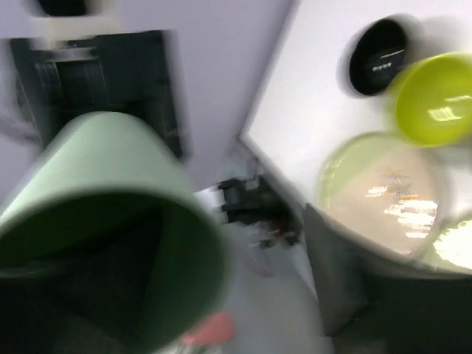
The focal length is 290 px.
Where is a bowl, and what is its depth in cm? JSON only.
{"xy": [435, 99], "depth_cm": 37.3}
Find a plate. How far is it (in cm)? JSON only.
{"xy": [383, 200], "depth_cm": 43.3}
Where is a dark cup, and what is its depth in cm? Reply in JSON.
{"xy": [377, 56], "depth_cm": 44.9}
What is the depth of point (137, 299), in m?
0.113
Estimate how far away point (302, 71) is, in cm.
64.3
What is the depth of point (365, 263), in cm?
7.5
